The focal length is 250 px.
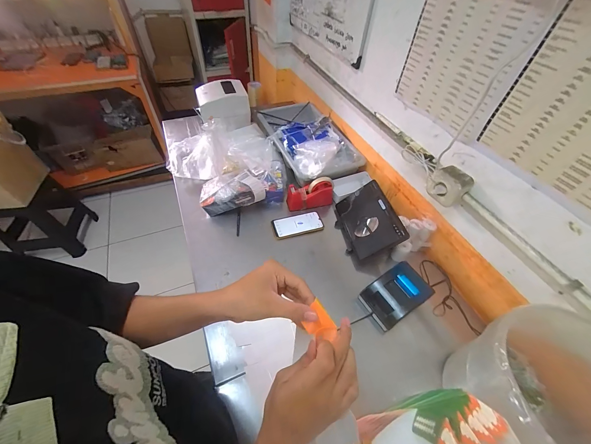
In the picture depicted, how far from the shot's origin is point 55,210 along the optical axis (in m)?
1.689

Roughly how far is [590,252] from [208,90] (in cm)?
142.6

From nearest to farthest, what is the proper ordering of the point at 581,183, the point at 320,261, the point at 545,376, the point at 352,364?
the point at 352,364 < the point at 581,183 < the point at 545,376 < the point at 320,261

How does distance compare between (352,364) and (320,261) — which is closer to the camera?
(352,364)

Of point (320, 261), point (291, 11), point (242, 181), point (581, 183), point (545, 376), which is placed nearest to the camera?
point (581, 183)

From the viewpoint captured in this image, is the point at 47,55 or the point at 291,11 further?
the point at 47,55

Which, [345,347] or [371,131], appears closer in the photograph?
[345,347]

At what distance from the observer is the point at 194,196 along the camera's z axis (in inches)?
38.53

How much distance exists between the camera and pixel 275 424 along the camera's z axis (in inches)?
11.59

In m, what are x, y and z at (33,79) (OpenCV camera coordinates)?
(-1.695, -0.919, 1.623)

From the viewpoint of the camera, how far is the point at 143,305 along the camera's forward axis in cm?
36.7

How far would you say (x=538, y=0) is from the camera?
41.0 cm

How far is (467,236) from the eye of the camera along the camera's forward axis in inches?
26.05

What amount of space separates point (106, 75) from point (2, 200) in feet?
3.151

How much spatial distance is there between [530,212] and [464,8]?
0.440 metres

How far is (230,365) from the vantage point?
1.978 feet

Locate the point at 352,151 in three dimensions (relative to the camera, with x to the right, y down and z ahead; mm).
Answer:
(214, -265, 945)

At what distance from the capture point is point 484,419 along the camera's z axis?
1.133 ft

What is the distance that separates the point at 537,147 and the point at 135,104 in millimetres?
2209

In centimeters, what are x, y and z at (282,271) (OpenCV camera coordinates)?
(-1.8, 6.9, 35.0)

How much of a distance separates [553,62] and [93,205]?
2569 millimetres

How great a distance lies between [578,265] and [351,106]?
77.6 centimetres

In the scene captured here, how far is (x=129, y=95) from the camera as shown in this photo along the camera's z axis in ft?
5.676
